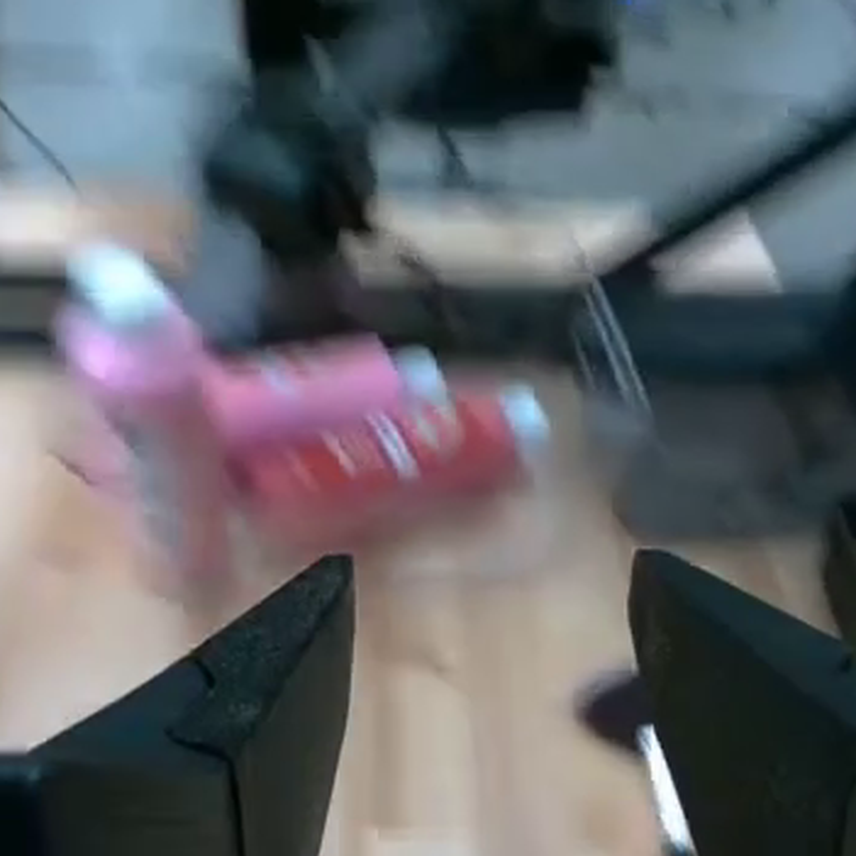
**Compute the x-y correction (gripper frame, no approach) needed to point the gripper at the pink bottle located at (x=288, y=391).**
7.5 centimetres to the left and 4.8 centimetres down

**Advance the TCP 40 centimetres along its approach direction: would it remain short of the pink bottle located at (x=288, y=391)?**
no

